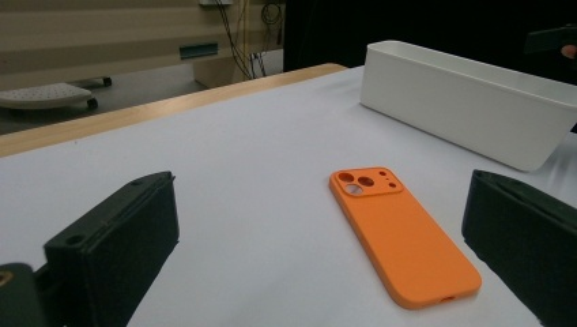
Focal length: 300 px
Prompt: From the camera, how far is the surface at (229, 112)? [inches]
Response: 17.1

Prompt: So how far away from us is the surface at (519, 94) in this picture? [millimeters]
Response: 335

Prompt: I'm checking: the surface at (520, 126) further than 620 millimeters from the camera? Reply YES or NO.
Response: NO

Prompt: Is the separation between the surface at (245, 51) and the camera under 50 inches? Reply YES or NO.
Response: NO

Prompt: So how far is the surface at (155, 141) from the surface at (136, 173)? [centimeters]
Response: 6.4

